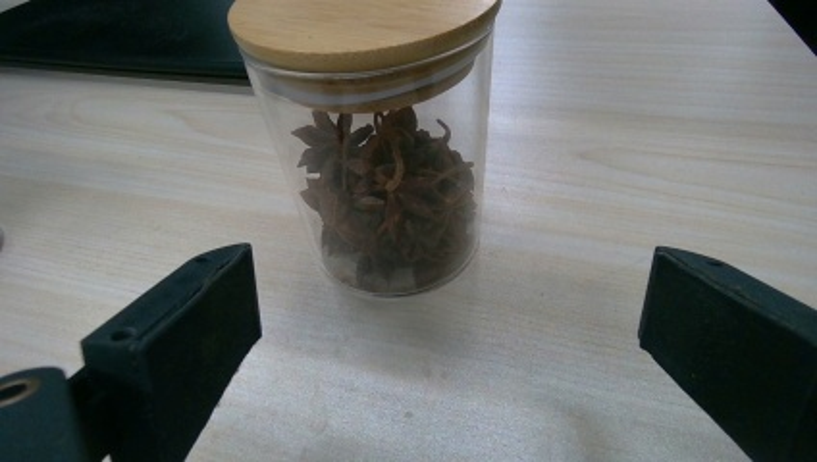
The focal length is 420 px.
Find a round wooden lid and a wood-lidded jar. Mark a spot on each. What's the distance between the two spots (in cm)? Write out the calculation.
Round wooden lid: pixel (311, 35), depth ≈ 8.9 cm
Wood-lidded jar: pixel (370, 70), depth ≈ 8.5 cm
Difference in the image plane ≈ 1.6 cm
Depth difference = 8.9 − 8.5 = 0.4 cm
Distance = √(difference in the image plane² + depth difference²) = √(1.6² + 0.4²) = 1.6 cm
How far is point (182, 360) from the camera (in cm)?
6.3
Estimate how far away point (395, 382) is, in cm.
12.5
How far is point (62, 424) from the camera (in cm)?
4.5
